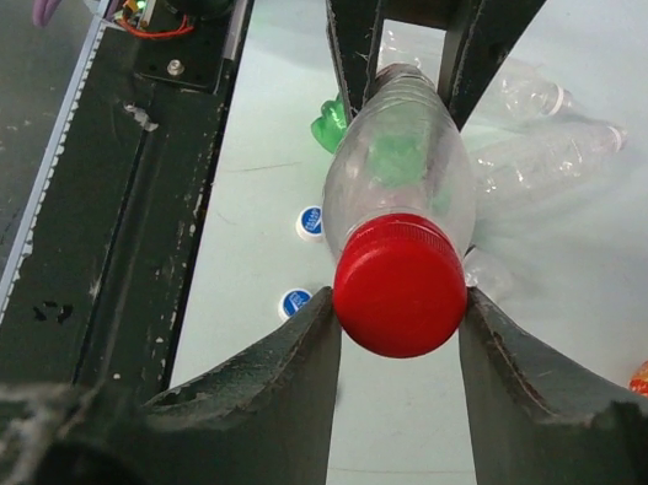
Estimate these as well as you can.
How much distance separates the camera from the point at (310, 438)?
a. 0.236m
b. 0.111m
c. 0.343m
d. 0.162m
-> b
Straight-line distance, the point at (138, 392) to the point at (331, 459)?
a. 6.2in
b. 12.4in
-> a
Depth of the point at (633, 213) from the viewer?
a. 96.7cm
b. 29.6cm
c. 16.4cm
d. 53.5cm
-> d
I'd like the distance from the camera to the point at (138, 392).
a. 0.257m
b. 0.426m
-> b
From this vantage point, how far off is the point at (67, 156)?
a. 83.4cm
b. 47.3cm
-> b
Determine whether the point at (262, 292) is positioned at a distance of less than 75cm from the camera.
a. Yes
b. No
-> a
